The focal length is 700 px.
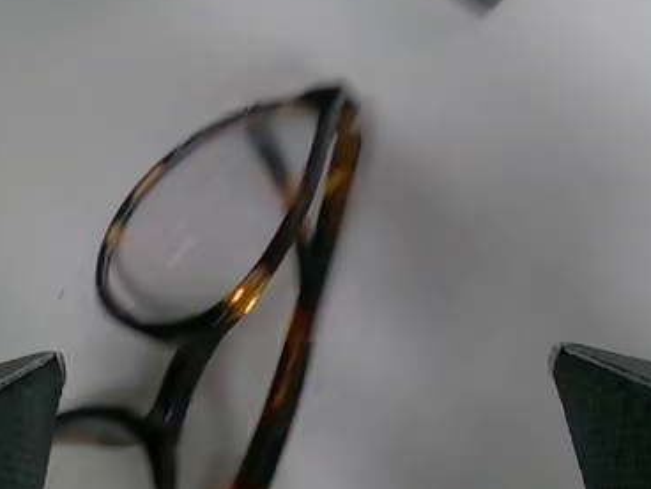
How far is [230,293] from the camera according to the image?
0.14 m

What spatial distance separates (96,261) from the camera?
141 mm

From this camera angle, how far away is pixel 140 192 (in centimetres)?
14.7

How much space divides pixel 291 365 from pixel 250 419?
0.50 inches

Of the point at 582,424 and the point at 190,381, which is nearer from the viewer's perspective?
the point at 582,424

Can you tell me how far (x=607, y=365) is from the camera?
0.300 ft

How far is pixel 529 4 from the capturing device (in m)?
0.17

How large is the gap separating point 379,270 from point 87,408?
0.06m

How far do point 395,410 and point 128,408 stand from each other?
1.98 inches

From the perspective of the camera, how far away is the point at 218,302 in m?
0.14

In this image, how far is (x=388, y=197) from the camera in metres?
0.15

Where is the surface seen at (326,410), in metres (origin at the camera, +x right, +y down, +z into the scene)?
(0.000, 0.031, 0.130)

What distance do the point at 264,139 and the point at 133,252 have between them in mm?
37

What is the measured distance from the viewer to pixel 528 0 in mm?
169

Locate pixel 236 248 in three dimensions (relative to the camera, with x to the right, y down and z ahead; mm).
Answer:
(-18, 1, 143)

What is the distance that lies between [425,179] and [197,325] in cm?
5.6

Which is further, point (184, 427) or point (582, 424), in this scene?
point (184, 427)

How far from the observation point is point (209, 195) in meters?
0.15

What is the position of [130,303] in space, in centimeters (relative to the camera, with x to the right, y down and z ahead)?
(-3.9, 1.2, 13.7)
